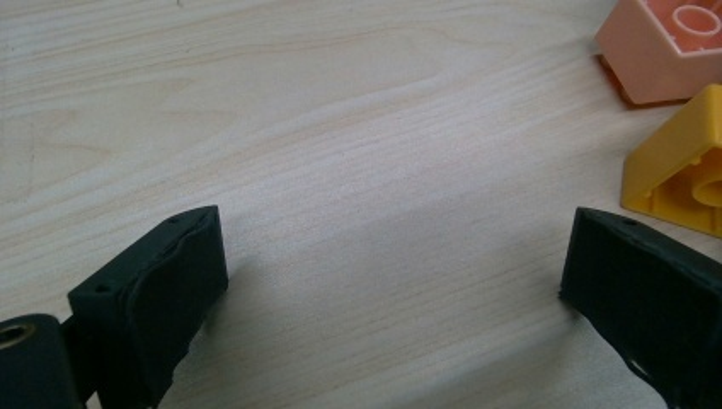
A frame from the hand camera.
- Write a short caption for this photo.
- Open gripper beside toy bricks
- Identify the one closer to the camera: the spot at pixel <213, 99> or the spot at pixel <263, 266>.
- The spot at pixel <263, 266>
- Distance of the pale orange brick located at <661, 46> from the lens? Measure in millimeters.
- 106 mm
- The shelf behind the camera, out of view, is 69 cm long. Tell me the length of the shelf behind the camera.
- 69 cm
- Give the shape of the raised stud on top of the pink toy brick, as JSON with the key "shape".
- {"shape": "round"}
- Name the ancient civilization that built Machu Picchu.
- Machu Picchu was built by the Inca.
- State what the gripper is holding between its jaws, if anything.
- Nothing; it's empty
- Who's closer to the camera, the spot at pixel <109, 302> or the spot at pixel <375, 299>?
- The spot at pixel <109, 302>
